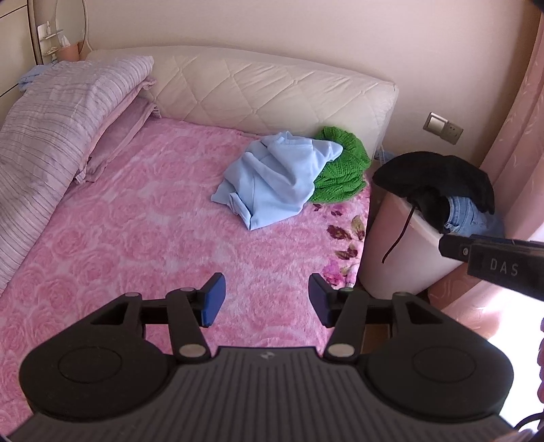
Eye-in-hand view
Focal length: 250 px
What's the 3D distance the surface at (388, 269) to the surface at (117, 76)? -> It comes to 1214 mm.
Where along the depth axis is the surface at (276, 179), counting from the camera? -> About 644 mm.
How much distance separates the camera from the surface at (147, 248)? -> 610 mm, roughly.
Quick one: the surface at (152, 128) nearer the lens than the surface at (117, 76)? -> No.
